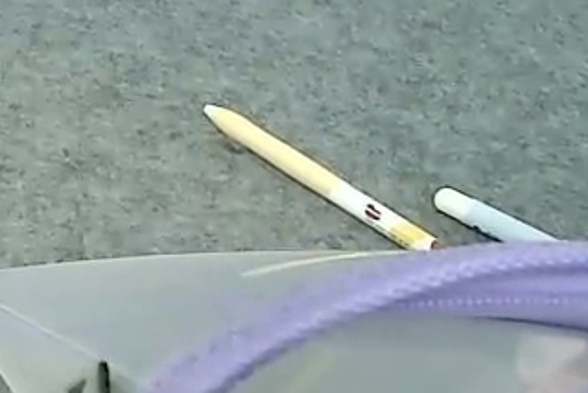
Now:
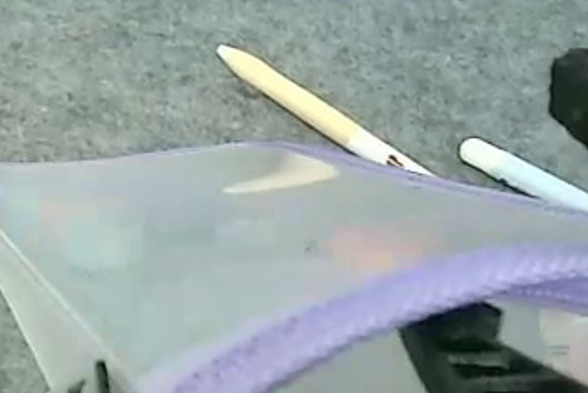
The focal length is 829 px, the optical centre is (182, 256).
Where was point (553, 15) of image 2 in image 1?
[518, 76]
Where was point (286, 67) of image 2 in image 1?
[268, 124]
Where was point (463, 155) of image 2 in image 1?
[437, 204]
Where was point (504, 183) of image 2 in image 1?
[476, 230]
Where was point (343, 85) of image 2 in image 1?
[323, 141]
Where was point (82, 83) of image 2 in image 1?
[77, 141]
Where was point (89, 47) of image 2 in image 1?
[83, 107]
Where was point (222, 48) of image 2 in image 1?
[208, 107]
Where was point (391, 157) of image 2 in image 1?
[369, 206]
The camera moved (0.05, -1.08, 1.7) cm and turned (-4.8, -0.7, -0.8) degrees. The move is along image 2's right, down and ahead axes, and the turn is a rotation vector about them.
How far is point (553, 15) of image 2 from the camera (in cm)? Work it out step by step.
In image 1: (518, 76)
Lens distortion: small
Without the rotation = (518, 76) rotated by (4.8, 0.7, 0.8) degrees = (540, 6)
Disparity in x = 540 − 553 = -13 px
Pixels from centre = 540 − 182 = 358 px
Depth = (focal length × move right − pixels from centre × move ahead) / disparity = (829 × 0.05 − 358 × 1.7) / (-13) = (41.45 − 608.6) / (-13) = -567.15 / (-13) = 43.6 cm
